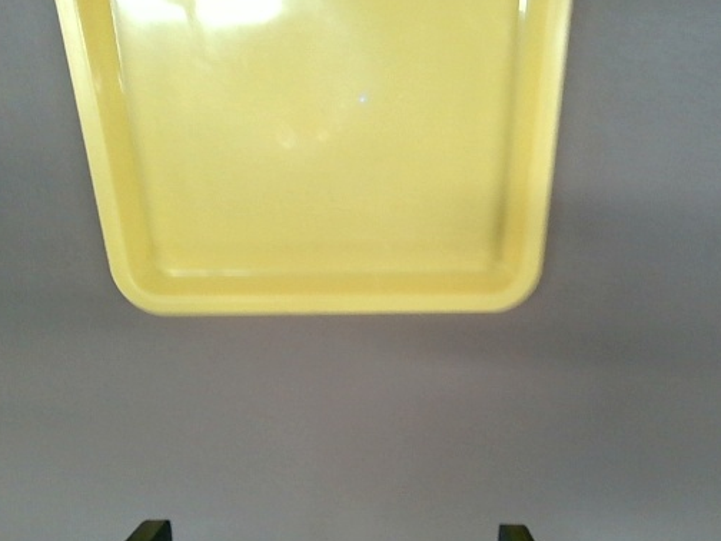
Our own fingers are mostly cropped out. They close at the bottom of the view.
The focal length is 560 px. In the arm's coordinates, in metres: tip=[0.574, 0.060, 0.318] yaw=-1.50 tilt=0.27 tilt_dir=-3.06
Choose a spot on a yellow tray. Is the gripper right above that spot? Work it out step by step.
Yellow tray: at (324, 129)
Spot straight below the gripper: (358, 261)
Gap right in the picture ≈ -0.023 m
Gap up in the picture ≈ 0.102 m
Picture right, in the arm's axes = (cos(yaw), sin(yaw)) = (cos(-1.50), sin(-1.50)) = (0.071, -0.997)
Picture up, in the arm's axes = (-sin(yaw), cos(yaw)) = (0.997, 0.071)
Move = gap right * picture right + gap up * picture up = -0.023 * (0.071, -0.997) + 0.102 * (0.997, 0.071) = (0.100, 0.030) m
New position = tip + move = (0.574, 0.060) + (0.100, 0.030) = (0.674, 0.090) m
Distance to move = sqrt(0.100^2 + 0.030^2) = 0.104 m
Lined up (within 0.02 m)? 0.104 >= 0.02, so no
